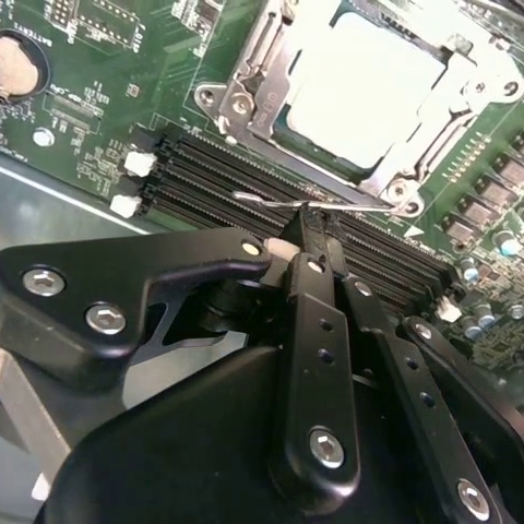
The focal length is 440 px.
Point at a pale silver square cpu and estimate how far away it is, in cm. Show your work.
Pixel: (366, 88)
Opposite edges: (329, 152), (397, 37)
Size in pixels = √((397 - 329)² + (152 - 37)²) = 134 px
True size ≈ 4.3 cm
Depth = focal length × true size / size in pixels = 440 × 4.3 / 134 = 14.1 cm
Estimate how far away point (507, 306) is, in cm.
21.3
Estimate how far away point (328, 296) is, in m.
0.111
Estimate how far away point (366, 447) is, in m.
0.075
